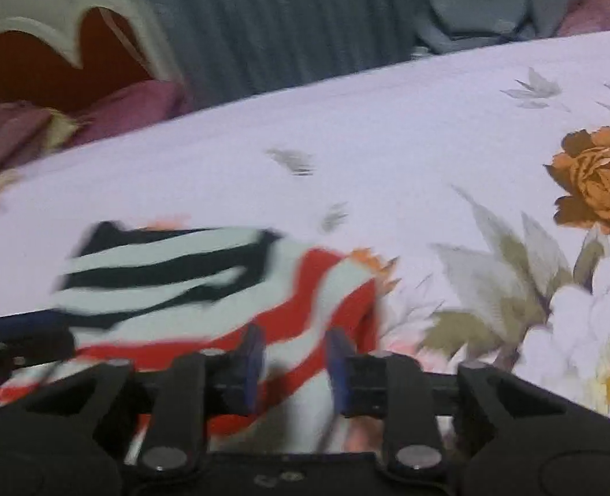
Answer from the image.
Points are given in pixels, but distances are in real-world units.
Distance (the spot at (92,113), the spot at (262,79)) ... 72.9 centimetres
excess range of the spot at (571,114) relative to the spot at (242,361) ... 18.1 centimetres
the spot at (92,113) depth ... 154.2 centimetres
